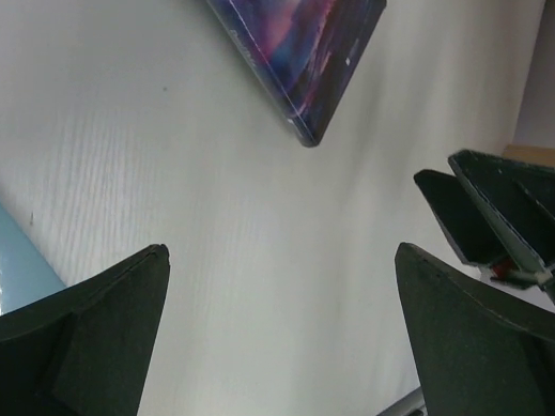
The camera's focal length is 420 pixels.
What's the camera depth reading for the spot at 366,414? In mm, please. A rough figure will do. Format: JSON
Answer:
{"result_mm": 541}
Quick one: the spot at 13,141 or the purple book at 305,30, which is farther out from the camera? Format: JSON
Answer:
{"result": "purple book at 305,30"}
Distance between the spot at 102,92 and the purple book at 305,30 please
In mm, please. A rough figure will do. Format: JSON
Answer:
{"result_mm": 128}
Distance of the spot at 17,14 from the lens? In mm, please. A rough figure will do. Format: JSON
Answer:
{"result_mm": 181}
In three-dimensional space, how far apart are the spot at 60,165 and the spot at 17,14? In mm, please. A rough figure will do. Format: JSON
Answer:
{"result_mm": 70}
Which sits in front relative to the camera, the spot at 289,30 or the spot at 60,165? Format: JSON
Answer:
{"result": "spot at 60,165"}
